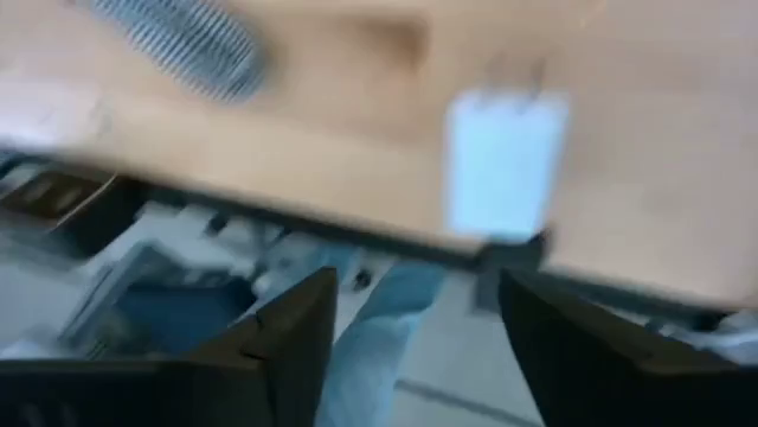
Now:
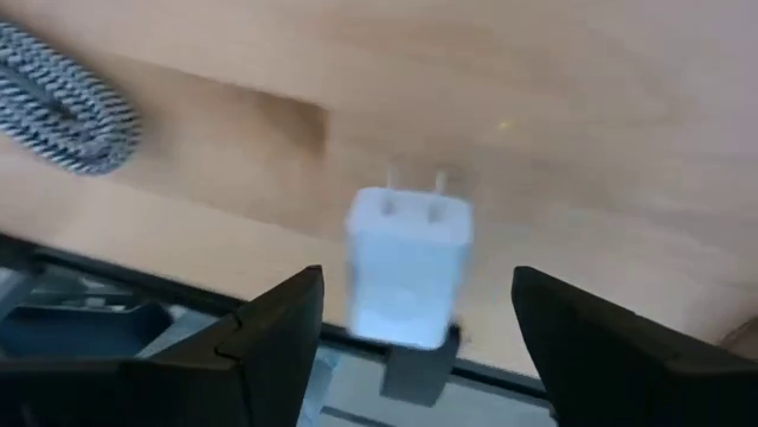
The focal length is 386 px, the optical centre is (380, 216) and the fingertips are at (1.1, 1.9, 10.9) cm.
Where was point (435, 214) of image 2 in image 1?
[526, 109]
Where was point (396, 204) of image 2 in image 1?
[491, 103]
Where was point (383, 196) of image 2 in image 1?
[480, 96]
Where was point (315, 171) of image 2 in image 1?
[414, 86]
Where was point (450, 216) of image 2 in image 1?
[540, 110]
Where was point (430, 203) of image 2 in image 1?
[522, 99]
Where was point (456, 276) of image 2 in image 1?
[547, 171]
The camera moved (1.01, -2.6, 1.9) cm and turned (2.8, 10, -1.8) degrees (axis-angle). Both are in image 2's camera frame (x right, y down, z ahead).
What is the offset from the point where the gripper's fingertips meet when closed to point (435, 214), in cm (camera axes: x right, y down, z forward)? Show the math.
In image 1: (526, 109)
Lens distortion: small
With the camera's turn undone = (526, 109) rotated by (-2.8, -10, 1.8) degrees = (455, 137)
Parallax in y = 137 − 214 = -77 px
Pixels from centre = 137 − 216 = -79 px
Depth = (focal length × move down − pixels from centre × move ahead) ÷ parallax = (386 × (-2.6) − (-79) × 1.9) ÷ (-77) = (-1003.6 − (-150.1)) ÷ (-77) = -853.5 ÷ (-77) = 11.1 cm
Right of the camera = (x − centre x) × depth ÷ focal length = (435 − 380) × 11.1 ÷ 386 = 1.6 cm
Down from the camera = (y − centre y) × depth ÷ focal length = (214 − 216) × 11.1 ÷ 386 = -0.1 cm
From the fingertips = (right, down, depth) − fingertips = (1.6, -0.1, 11.1) − (1.1, 1.9, 10.9) = (0.5, -2.0, 0.2) cm
Is that point where the fingertips would close? maybe
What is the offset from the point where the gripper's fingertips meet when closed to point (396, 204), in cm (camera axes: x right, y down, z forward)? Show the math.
In image 1: (491, 103)
Lens distortion: small
With the camera's turn undone = (491, 103) rotated by (-2.8, -10, 1.8) degrees = (423, 129)
Parallax in y = 129 − 204 = -75 px
Pixels from centre = 129 − 216 = -87 px
Depth = (focal length × move down − pixels from centre × move ahead) ÷ parallax = (386 × (-2.6) − (-87) × 1.9) ÷ (-75) = (-1003.6 − (-165.3)) ÷ (-75) = -838.3 ÷ (-75) = 11.2 cm
Right of the camera = (x − centre x) × depth ÷ focal length = (396 − 380) × 11.2 ÷ 386 = 0.5 cm
Down from the camera = (y − centre y) × depth ÷ focal length = (204 − 216) × 11.2 ÷ 386 = -0.3 cm
From the fingertips = (right, down, depth) − fingertips = (0.5, -0.3, 11.2) − (1.1, 1.9, 10.9) = (-0.6, -2.2, 0.3) cm
Is that point where the fingertips would close? no
